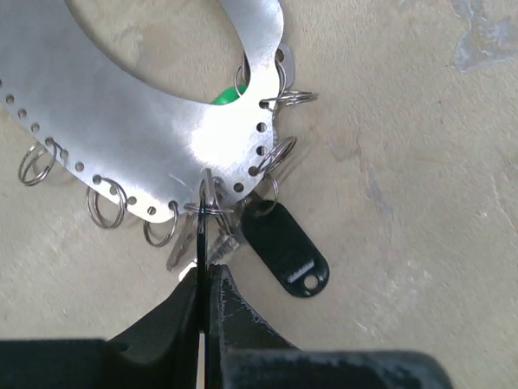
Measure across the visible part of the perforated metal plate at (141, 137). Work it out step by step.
Real size ≈ 12.1 cm
Edges: (9, 110), (268, 110)
Apparent size = 268 - 9 = 259 px
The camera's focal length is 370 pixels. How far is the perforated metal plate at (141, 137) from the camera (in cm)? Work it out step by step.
Distance = focal length × real size / apparent size = 370 × 12.1 / 259 = 17.3 cm
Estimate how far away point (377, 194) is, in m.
0.163
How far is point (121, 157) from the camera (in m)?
0.169
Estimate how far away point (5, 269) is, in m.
0.175
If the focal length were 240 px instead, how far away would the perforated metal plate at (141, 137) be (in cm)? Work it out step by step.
Distance = focal length × real size / apparent size = 240 × 12.1 / 259 = 11.2 cm
